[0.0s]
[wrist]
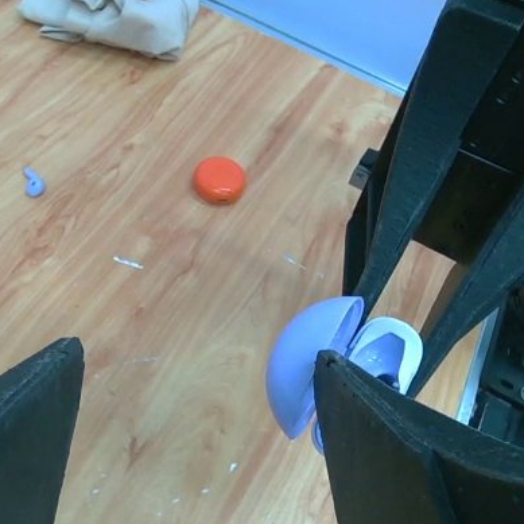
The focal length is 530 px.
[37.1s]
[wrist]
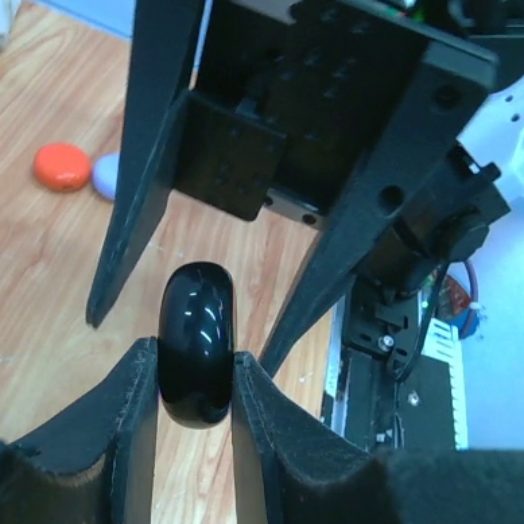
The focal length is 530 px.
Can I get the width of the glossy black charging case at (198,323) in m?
0.020 metres
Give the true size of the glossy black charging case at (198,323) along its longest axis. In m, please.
0.046 metres
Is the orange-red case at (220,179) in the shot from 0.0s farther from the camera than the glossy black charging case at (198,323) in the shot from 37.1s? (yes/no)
yes
